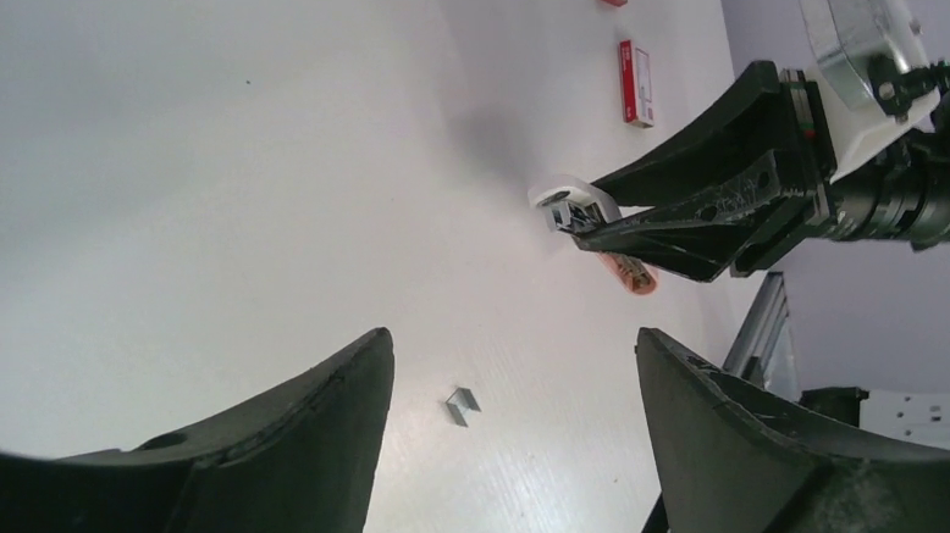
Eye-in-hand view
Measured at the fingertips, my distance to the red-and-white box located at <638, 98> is 14.0 inches.
